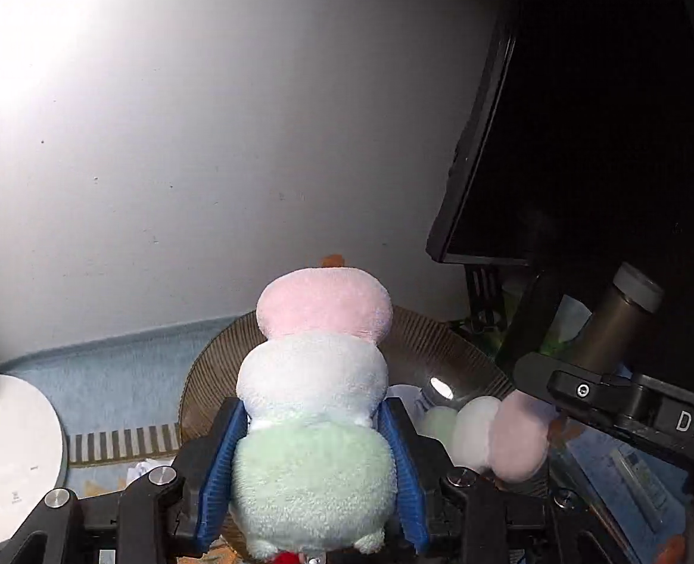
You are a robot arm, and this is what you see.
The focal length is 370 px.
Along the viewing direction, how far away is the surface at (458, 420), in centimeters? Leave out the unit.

20.9

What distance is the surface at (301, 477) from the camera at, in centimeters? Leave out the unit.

8.0

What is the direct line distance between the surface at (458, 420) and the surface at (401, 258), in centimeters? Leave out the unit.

21.5

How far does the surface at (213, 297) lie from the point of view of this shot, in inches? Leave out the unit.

12.0

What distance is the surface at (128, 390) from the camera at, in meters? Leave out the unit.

0.260

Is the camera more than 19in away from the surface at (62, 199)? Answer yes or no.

No.

